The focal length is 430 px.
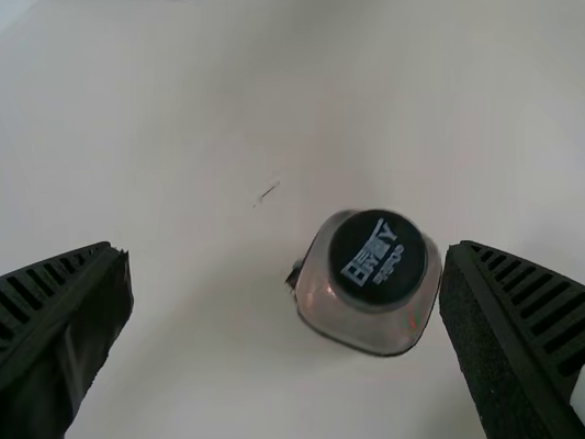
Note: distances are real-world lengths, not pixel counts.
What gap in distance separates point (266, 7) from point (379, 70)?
130 mm

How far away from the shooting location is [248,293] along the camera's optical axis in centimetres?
33.0

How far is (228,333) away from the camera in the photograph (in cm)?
32.3

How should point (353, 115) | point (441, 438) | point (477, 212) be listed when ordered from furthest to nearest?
point (353, 115) > point (477, 212) > point (441, 438)

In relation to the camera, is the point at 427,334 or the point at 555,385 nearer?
the point at 555,385

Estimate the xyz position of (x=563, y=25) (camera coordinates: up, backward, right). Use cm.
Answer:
(18.1, -38.1, 25.2)

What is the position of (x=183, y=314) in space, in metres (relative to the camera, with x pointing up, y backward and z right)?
(-0.072, -0.330, -0.082)

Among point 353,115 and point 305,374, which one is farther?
point 353,115

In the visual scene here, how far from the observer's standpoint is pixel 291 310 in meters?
0.32

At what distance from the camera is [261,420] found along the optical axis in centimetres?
30.2

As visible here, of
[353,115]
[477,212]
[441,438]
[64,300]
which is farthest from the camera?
[353,115]

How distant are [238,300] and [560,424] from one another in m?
0.28

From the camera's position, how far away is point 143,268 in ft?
1.13

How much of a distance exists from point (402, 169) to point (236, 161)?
139 mm

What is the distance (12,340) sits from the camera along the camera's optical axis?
8.0 cm

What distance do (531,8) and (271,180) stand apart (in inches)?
11.72

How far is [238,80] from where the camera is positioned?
1.278 feet

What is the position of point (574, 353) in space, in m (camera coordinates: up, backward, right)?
(-0.023, -0.070, 0.048)

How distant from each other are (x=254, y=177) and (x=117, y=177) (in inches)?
4.58

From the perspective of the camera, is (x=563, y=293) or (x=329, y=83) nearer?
(x=563, y=293)

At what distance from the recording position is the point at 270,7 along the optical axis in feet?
1.35

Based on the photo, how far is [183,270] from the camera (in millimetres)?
340

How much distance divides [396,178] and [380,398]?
170 mm
